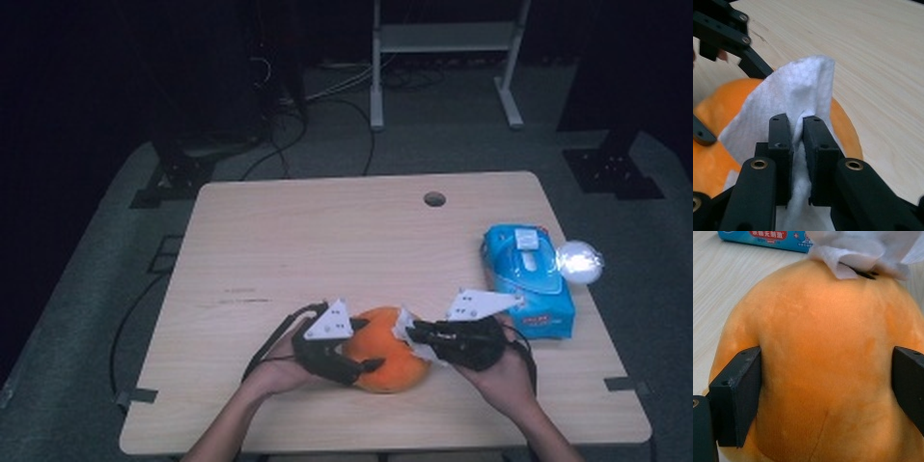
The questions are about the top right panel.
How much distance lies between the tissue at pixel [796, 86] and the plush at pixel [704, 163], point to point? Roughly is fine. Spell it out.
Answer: Sixty-five millimetres
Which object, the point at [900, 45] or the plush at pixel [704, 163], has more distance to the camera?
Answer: The point at [900, 45]
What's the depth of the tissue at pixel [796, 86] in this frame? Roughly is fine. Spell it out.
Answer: One hundred five millimetres
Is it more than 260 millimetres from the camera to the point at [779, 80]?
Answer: Nope
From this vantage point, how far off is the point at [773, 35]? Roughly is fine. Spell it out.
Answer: Three hundred seventy-two millimetres
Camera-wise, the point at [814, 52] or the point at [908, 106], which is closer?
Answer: The point at [908, 106]
